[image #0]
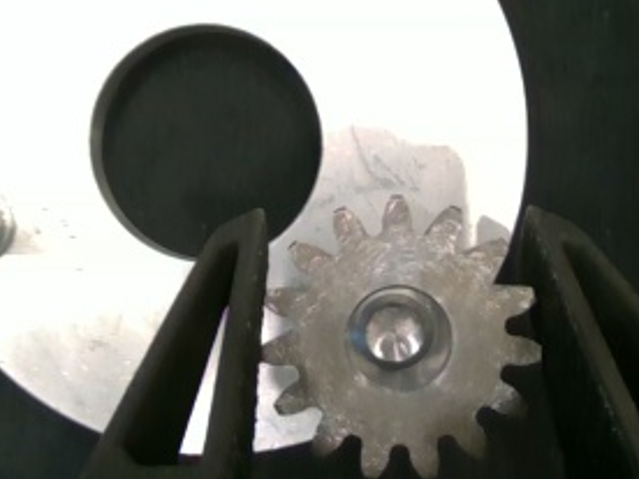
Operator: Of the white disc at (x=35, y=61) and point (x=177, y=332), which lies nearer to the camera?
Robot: Point (x=177, y=332).
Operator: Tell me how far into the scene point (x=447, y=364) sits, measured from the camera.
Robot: 10.6cm.
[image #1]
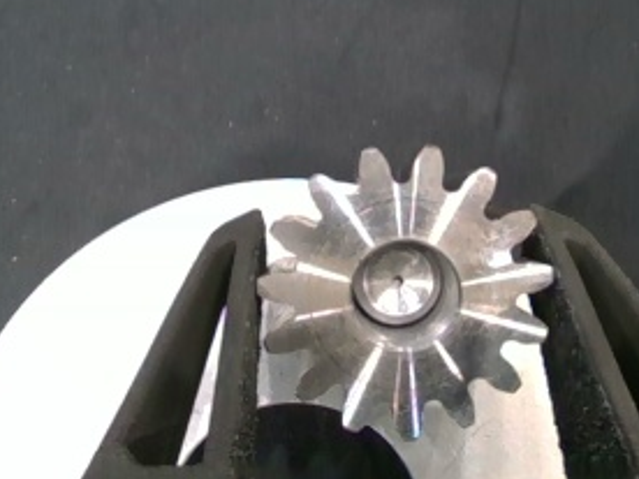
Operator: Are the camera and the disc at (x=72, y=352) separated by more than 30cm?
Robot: No.
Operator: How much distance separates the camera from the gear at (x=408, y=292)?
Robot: 10.3cm.
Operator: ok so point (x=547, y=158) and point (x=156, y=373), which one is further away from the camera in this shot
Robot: Point (x=547, y=158).
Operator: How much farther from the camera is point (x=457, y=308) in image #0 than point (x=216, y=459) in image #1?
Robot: 3.1cm.
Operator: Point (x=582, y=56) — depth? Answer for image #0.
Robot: 16.4cm.
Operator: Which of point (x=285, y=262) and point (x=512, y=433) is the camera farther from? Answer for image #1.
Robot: Point (x=512, y=433).
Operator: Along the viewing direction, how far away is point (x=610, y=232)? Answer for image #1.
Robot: 15.4cm.
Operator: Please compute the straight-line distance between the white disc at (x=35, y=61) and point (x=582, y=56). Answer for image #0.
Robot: 11.8cm.
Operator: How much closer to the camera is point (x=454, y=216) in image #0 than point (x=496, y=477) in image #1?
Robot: 4.2cm.
